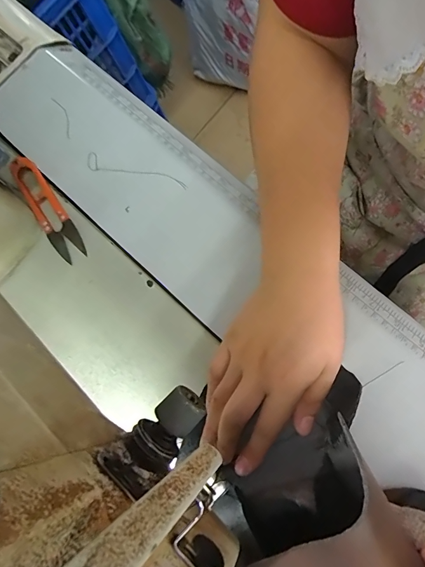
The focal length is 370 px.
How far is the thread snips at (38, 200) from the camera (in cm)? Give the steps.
Endpoints: (11, 162), (72, 262)
Actual size ≈ 10.7 cm
Size in pixels = √((72 − 11)² + (262 − 162)²) = 117 px
Depth = focal length × actual size ÷ size in pixels = 370 × 10.7 ÷ 117 = 33.8 cm
